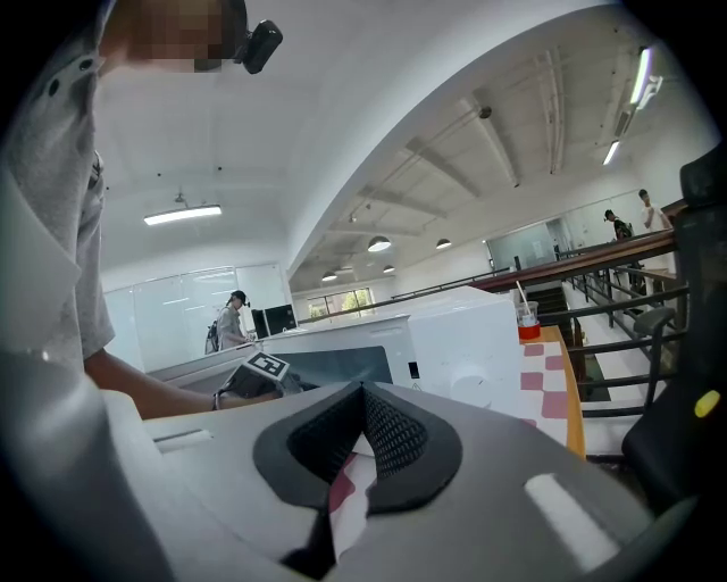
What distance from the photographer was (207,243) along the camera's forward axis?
8.986ft

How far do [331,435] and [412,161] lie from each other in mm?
4314

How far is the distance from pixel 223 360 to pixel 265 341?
3.80 inches

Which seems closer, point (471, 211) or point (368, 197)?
point (368, 197)

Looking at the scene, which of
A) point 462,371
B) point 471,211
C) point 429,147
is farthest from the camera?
point 471,211

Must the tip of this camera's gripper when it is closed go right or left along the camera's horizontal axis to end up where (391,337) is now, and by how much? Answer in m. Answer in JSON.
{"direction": "right", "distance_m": 0.041}

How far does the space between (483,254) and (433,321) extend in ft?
19.577

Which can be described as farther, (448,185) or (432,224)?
(432,224)

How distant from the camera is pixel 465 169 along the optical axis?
342.9 cm

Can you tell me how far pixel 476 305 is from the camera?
0.446 ft

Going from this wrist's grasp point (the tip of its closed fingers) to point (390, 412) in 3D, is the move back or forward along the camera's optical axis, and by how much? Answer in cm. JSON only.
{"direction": "back", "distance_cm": 2.7}

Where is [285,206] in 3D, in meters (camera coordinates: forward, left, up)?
(3.264, 1.673, 1.854)

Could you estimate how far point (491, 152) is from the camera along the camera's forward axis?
272.6 centimetres

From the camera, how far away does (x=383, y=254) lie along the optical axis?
5633mm

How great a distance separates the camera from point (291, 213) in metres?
3.087

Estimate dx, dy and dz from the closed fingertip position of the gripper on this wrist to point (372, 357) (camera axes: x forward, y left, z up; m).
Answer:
(0.123, -0.018, -0.036)

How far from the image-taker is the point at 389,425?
0.256 feet

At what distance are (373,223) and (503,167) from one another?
3959 mm

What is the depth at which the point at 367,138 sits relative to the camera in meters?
1.216

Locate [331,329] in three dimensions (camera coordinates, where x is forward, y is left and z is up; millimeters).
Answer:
(256, 50, -55)

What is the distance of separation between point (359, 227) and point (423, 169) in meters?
2.224

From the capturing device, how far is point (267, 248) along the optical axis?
11.420ft

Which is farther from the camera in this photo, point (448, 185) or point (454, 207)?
point (454, 207)

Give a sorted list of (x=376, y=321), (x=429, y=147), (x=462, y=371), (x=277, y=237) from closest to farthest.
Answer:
(x=462, y=371)
(x=376, y=321)
(x=429, y=147)
(x=277, y=237)

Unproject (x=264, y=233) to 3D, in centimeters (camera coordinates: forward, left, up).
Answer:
(345.1, 225.2, 134.3)

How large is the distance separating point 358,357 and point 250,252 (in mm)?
4003

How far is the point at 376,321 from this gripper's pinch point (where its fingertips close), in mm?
117
